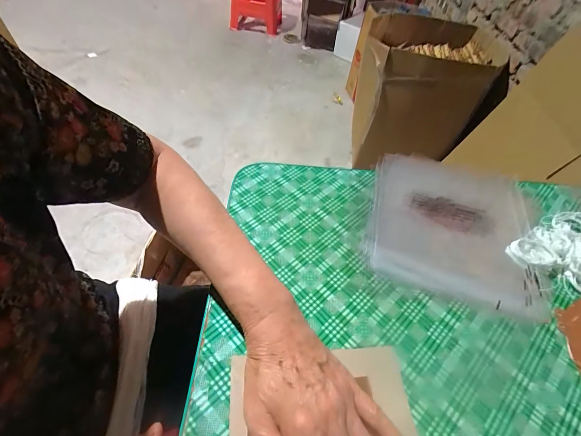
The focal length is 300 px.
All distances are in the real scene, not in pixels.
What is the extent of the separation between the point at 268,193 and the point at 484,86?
1.19 meters

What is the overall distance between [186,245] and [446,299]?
0.30 metres

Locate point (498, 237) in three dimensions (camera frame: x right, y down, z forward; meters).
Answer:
(0.281, 0.027, 0.404)

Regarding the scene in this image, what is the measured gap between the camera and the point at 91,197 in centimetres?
27.6

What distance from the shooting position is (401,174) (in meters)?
0.46

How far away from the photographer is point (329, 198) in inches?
16.87

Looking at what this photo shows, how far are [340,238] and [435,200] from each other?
0.16m

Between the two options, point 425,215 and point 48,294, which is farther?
point 425,215

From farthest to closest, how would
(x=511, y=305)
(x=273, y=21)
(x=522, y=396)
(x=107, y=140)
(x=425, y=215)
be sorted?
(x=273, y=21), (x=425, y=215), (x=511, y=305), (x=522, y=396), (x=107, y=140)

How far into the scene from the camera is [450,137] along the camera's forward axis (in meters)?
1.48

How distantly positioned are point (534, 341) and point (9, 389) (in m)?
0.46

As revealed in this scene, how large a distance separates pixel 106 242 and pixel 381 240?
1.09 meters

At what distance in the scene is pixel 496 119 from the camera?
1.14m

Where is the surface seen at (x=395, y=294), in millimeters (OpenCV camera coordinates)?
(122, 89, 348)

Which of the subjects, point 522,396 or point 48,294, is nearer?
point 48,294

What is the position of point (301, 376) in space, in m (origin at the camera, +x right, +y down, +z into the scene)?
(0.009, 0.128, 0.242)

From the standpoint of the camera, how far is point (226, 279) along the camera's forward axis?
0.915 ft

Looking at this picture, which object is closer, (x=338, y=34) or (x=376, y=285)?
(x=376, y=285)

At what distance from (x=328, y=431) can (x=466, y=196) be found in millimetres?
360

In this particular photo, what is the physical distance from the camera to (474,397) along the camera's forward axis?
0.29 metres

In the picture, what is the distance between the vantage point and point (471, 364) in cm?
30.8

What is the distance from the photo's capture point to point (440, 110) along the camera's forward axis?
1.35 metres

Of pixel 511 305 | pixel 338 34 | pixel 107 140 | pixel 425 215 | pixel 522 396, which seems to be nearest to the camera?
pixel 107 140
